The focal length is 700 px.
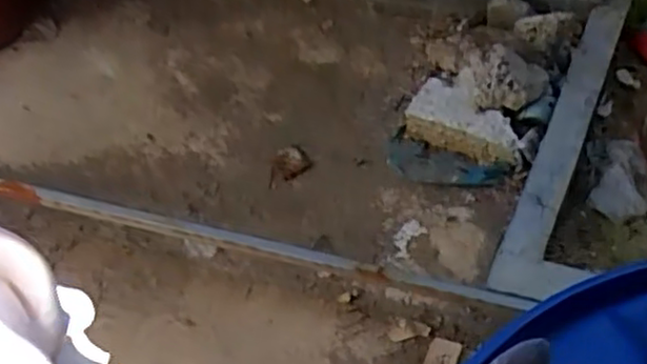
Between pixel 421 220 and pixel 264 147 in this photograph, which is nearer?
pixel 421 220

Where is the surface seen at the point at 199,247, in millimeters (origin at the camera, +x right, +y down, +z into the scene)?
(-310, 177, 1917)

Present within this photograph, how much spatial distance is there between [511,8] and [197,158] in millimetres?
1011

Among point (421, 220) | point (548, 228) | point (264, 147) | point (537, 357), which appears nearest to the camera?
point (537, 357)

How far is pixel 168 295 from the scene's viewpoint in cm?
187.5

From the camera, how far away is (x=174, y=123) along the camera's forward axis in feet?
7.40

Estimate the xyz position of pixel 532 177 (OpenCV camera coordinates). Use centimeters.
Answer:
(51.3, -1.6, 166.8)

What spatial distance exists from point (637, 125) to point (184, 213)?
1.26 m

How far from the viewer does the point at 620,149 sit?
5.948 feet

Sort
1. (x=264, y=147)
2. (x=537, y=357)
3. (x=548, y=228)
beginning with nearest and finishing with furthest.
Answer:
(x=537, y=357) < (x=548, y=228) < (x=264, y=147)

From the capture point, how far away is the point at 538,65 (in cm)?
194.2

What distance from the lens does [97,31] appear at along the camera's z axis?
8.259 feet

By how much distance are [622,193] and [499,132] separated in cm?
36.4

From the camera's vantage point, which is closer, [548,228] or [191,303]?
[548,228]

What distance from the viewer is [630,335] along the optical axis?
49.1cm

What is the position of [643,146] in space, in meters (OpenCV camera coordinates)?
(0.870, -0.106, 1.806)

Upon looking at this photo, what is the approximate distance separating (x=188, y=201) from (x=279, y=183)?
245mm

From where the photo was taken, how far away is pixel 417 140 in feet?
6.45

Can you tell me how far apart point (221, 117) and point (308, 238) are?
54.9cm

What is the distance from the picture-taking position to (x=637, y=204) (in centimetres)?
167.3

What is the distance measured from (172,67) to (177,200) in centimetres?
45.8

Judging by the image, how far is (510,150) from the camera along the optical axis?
1.82 metres
